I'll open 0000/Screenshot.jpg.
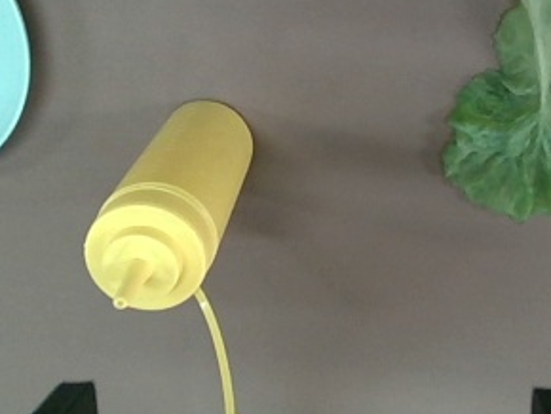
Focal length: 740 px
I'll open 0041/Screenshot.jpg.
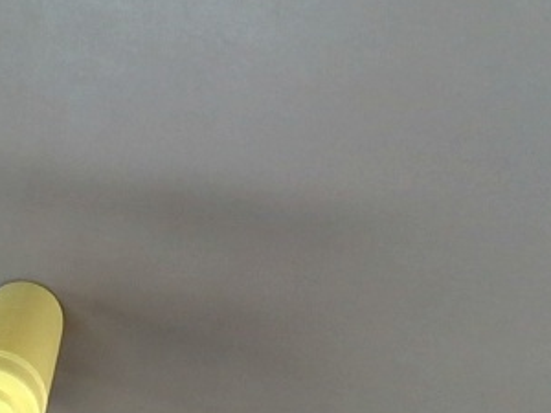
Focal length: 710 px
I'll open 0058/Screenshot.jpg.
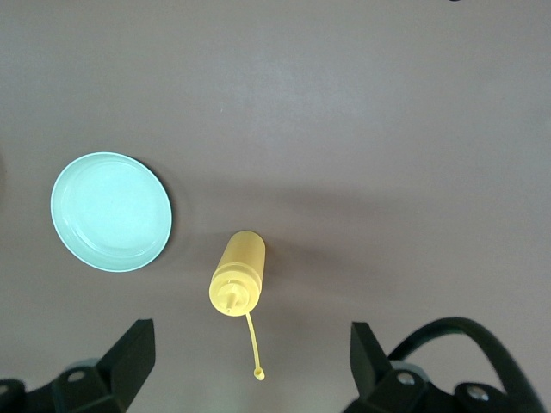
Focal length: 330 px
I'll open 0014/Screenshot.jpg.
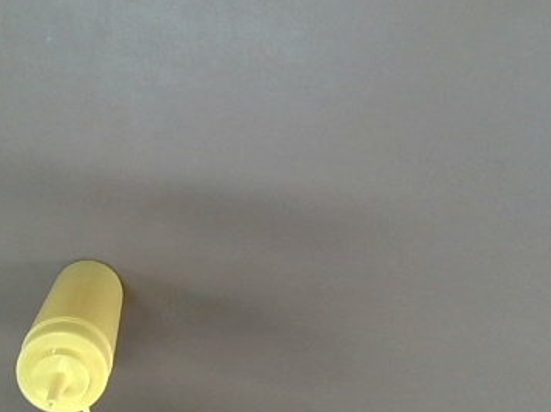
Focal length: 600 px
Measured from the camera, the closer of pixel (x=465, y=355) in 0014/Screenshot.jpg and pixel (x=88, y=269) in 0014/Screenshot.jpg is pixel (x=88, y=269) in 0014/Screenshot.jpg.
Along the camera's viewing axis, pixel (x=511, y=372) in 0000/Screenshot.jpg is 57.8 centimetres out.
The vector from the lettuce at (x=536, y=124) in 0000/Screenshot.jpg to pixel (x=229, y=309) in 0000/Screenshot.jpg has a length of 27.4 centimetres.
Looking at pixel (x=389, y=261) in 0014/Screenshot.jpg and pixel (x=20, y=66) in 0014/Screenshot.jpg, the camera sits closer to pixel (x=20, y=66) in 0014/Screenshot.jpg.
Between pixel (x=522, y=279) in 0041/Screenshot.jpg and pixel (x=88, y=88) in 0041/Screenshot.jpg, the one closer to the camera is pixel (x=88, y=88) in 0041/Screenshot.jpg.
